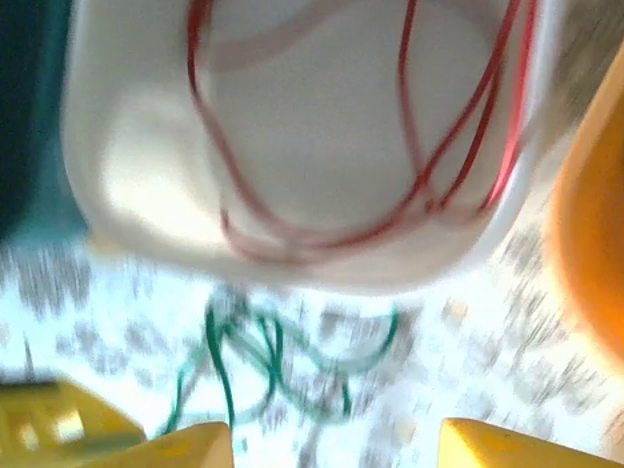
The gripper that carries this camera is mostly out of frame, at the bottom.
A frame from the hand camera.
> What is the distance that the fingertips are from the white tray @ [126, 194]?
14.1 centimeters
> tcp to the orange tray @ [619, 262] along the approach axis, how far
9.9 centimeters
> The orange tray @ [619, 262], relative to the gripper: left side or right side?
right
